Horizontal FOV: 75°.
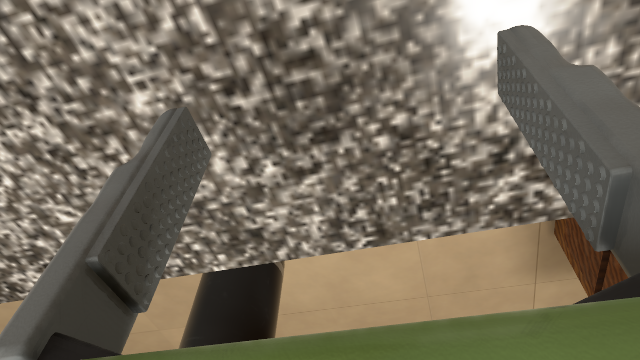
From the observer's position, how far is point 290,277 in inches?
71.06

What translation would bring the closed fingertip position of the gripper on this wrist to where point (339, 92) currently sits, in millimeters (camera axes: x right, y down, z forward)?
(4, -20, 83)

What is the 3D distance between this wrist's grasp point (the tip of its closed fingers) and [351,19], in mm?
77

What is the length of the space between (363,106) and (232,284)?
356 millimetres

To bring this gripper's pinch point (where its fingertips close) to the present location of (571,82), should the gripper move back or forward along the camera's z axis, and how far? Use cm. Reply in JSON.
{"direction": "back", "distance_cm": 4.9}

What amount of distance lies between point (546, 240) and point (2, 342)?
179.2cm

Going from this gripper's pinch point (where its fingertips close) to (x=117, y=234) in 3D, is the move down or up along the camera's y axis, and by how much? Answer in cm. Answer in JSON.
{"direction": "down", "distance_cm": 4.1}

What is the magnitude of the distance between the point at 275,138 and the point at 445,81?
100mm

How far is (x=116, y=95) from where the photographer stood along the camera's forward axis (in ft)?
0.76

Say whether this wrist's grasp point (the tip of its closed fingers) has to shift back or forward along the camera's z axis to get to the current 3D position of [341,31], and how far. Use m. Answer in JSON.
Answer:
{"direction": "forward", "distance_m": 0.062}

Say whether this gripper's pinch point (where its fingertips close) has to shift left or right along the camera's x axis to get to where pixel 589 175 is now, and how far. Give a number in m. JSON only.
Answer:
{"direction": "right", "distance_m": 0.047}

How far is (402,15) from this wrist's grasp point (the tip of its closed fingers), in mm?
83

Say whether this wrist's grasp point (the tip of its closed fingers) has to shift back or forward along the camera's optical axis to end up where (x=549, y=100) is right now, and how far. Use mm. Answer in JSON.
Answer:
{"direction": "back", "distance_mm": 49}

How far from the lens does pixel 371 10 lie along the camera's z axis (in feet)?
0.65

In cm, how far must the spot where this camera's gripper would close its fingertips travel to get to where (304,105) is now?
9.1

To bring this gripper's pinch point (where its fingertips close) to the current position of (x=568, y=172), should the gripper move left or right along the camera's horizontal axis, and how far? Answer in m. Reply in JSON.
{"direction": "right", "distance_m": 0.048}

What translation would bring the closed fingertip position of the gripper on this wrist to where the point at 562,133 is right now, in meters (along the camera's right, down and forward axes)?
(0.047, 0.017, -0.052)

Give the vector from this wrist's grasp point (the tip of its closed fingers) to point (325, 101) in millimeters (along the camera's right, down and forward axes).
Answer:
(-3, -16, 86)

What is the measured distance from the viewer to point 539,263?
1.68 m

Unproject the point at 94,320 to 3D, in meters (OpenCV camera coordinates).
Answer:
(-0.051, 0.032, 0.094)
